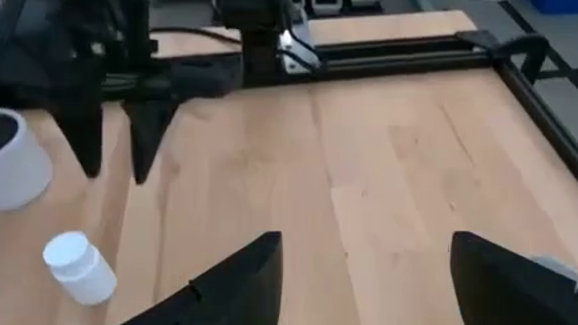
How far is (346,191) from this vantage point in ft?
1.635

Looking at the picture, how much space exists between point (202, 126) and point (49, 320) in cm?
28.6

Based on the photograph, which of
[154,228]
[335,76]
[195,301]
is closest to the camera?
[195,301]

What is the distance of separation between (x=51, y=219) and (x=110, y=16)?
31.1cm

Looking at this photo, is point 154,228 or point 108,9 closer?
point 108,9

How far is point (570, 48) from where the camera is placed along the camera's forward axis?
7.187ft

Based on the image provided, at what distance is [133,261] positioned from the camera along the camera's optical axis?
450 mm

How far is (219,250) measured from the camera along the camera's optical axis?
454 millimetres

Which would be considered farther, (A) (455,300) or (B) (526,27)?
(B) (526,27)

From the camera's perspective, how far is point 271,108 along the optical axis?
0.609m

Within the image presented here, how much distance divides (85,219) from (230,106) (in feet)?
0.781

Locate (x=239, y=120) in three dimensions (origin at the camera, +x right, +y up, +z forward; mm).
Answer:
(-66, 58, 594)

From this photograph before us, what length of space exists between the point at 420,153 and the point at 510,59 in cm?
25.2

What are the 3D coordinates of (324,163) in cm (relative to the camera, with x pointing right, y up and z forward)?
(4.6, -0.2, 53.2)

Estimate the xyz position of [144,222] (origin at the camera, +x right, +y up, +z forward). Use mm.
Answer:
(-159, -67, 484)

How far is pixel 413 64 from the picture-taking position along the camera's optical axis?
0.646 metres

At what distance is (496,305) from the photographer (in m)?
0.077

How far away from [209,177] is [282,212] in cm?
10.6

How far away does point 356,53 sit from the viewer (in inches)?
26.50

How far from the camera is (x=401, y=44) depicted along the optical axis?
677 millimetres

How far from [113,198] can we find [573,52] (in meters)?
2.477

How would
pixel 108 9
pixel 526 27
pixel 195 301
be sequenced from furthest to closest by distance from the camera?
pixel 526 27
pixel 108 9
pixel 195 301

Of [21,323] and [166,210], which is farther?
[166,210]
